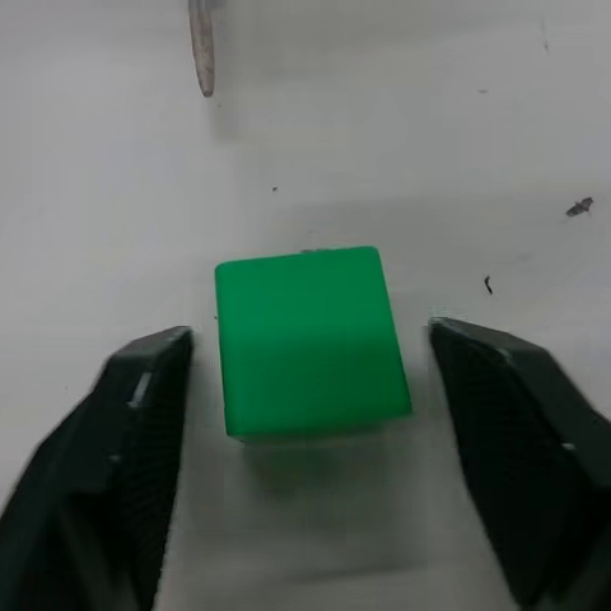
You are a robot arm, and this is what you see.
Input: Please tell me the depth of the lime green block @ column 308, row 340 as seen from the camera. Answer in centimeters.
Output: The lime green block @ column 308, row 340 has a depth from the camera of 8.4 cm.
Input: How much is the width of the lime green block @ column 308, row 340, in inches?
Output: The physical width of the lime green block @ column 308, row 340 comes out to 1.2 in.
